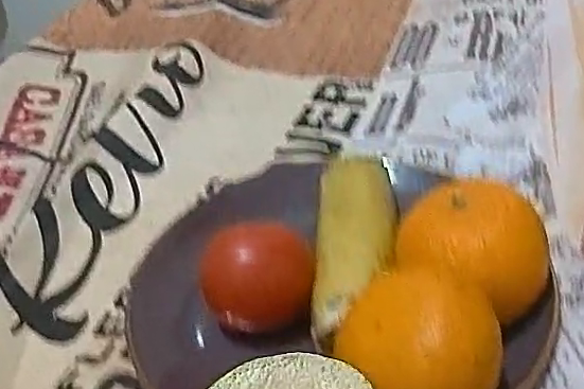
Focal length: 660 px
Between the plate at (177,346) and the image centre, which has the larger pixel x-coordinate, the object or the centre?
Answer:
the centre
After a quarter turn to the left, which edge would the plate at (177,346) be closer to, the bottom or top?
Answer:
bottom
